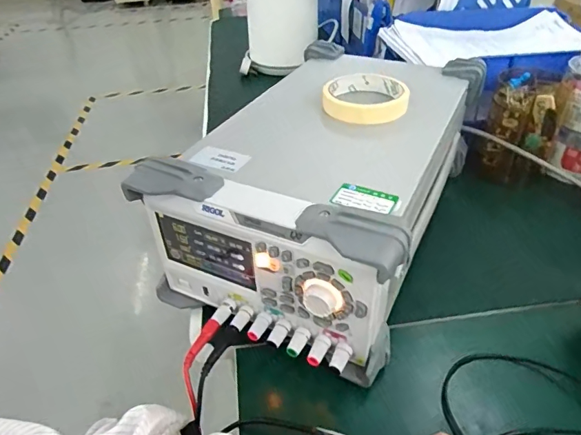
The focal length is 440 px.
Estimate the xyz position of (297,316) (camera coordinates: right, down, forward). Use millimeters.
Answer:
(6, 87, 383)

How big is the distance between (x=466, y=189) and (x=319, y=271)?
0.455m

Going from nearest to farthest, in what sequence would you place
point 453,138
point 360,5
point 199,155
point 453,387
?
point 453,387
point 199,155
point 453,138
point 360,5

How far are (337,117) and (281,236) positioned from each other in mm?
209

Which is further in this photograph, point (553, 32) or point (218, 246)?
point (553, 32)

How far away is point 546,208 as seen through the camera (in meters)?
0.613

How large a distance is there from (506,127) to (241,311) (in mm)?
427

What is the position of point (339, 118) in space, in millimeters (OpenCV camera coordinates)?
(54, -109, 488)

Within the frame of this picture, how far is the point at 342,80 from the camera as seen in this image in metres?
0.513

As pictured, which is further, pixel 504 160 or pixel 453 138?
pixel 504 160

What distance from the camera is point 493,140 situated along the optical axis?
0.605 meters

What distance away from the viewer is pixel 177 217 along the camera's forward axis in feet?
1.280

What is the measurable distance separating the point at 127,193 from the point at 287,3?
837mm

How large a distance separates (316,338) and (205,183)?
0.530 feet

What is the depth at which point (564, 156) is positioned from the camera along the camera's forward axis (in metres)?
0.597

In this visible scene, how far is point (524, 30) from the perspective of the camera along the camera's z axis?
83.0 cm

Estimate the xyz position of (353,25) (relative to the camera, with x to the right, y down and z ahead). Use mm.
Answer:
(153, -466, 1071)

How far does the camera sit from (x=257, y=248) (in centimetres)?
35.1

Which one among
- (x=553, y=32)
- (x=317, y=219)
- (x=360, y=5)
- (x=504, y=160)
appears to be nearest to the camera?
(x=317, y=219)

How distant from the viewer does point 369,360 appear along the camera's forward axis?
36.4 centimetres

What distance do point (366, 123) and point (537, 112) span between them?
10.09 inches

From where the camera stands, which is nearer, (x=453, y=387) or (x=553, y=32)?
(x=453, y=387)

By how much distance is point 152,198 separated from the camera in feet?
1.262
